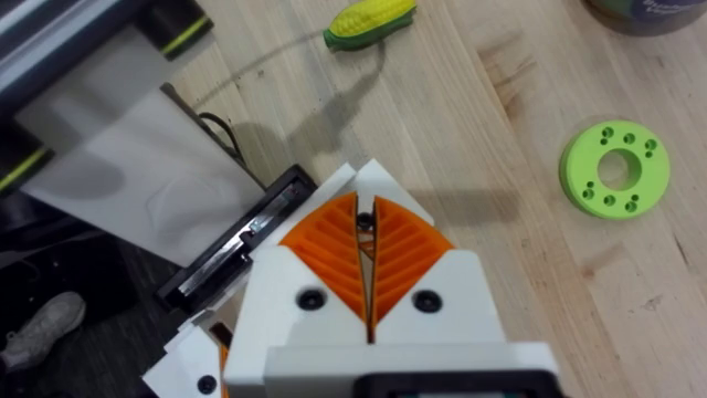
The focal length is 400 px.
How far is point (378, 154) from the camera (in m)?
0.395
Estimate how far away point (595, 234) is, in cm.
37.7
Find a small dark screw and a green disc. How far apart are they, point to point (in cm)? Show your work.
Small dark screw: at (425, 299), depth ≈ 11.7 cm
Green disc: at (622, 137), depth ≈ 35.8 cm
Difference in the image plane ≈ 22.9 cm
Depth difference = 35.8 - 11.7 = 24.1 cm
Distance = √(difference in the image plane² + depth difference²) = √(22.9² + 24.1²) = 33.2 cm
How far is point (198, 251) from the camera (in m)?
0.201
